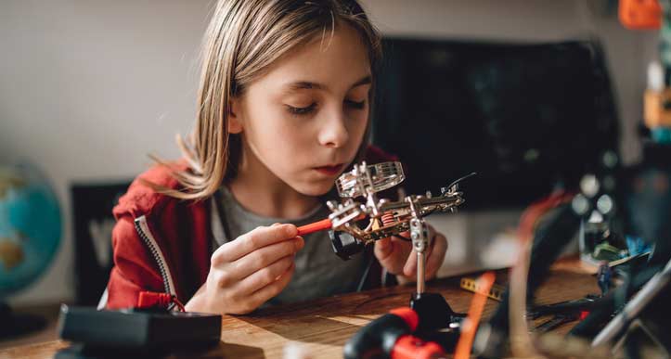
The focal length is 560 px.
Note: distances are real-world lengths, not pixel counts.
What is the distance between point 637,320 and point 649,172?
4.69 ft

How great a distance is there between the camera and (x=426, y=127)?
2.93m

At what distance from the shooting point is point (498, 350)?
1.88 ft

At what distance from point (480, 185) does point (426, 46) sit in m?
0.88

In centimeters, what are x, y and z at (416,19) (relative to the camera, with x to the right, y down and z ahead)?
(46, -92, 320)

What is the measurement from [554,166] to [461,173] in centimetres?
93

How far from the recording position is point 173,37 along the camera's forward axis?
268 cm

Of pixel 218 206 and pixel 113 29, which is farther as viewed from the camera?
pixel 113 29

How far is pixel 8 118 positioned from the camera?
2.47 m

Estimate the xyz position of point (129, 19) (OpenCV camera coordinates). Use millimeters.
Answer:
(-953, -739, 2590)

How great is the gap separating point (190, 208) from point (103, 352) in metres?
0.48

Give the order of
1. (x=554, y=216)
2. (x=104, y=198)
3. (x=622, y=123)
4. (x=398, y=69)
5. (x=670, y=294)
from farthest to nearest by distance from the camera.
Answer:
(x=622, y=123) > (x=398, y=69) > (x=104, y=198) > (x=554, y=216) > (x=670, y=294)

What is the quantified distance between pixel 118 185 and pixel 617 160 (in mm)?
1914

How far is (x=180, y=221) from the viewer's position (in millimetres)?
983

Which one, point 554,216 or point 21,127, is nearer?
point 554,216

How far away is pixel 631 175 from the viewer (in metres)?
1.65

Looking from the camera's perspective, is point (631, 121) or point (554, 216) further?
point (631, 121)

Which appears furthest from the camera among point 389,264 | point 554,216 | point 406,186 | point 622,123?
point 622,123

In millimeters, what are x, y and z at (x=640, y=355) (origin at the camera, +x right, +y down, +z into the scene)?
(300, 173, 550)

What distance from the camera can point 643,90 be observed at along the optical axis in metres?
3.97

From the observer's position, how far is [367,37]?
94cm

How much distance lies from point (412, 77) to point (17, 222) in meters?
1.95

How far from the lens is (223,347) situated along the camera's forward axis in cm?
62
